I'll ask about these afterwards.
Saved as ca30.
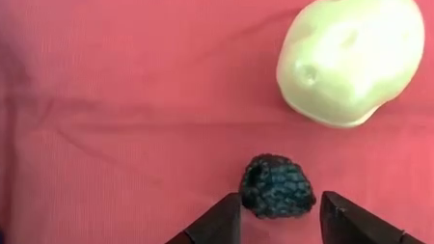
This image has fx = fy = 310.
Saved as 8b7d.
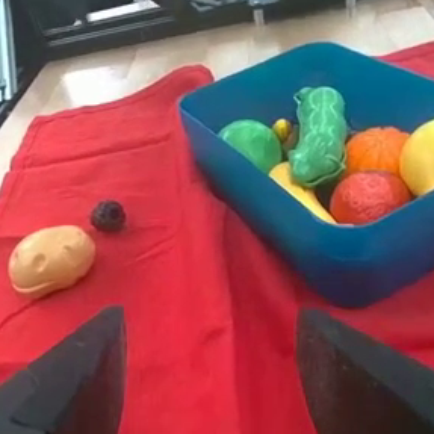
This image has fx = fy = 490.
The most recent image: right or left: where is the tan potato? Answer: left
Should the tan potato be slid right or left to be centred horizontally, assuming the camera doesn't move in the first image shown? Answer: left
